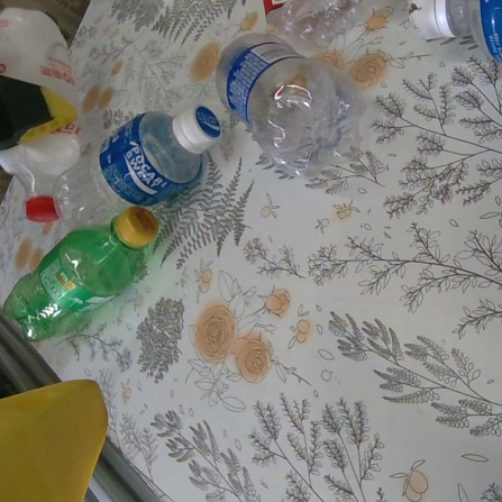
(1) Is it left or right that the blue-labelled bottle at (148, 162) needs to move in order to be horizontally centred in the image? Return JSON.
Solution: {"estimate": "right"}
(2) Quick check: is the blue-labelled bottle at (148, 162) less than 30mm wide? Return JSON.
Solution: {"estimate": false}
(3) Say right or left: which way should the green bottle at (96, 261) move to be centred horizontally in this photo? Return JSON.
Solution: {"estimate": "right"}
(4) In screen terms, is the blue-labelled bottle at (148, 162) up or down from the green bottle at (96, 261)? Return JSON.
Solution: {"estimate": "up"}
